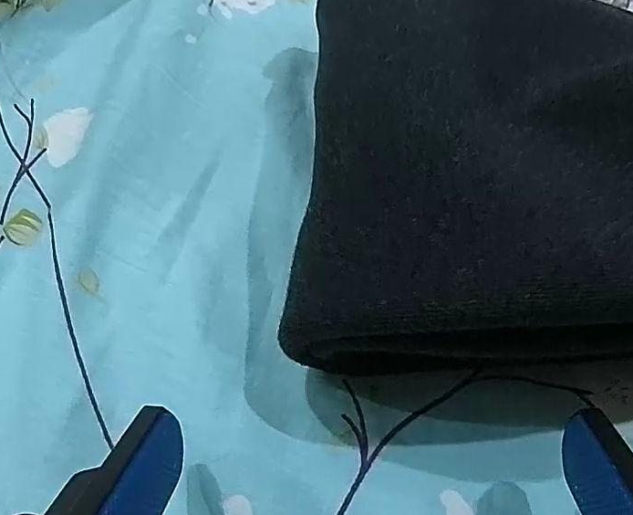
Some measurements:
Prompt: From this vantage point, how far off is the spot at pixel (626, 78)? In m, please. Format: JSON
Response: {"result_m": 0.138}

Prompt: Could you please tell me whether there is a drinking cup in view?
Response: No, there isn't.

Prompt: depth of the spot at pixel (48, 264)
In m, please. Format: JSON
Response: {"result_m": 0.170}

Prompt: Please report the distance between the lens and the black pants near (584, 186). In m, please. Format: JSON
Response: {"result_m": 0.128}

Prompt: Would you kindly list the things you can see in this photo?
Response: Folded black cloth, light blue patterned fabric, two gripper fingers

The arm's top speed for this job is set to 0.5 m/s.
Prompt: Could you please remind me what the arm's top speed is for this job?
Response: 0.5 m/s

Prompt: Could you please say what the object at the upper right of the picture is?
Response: A folded black cloth item

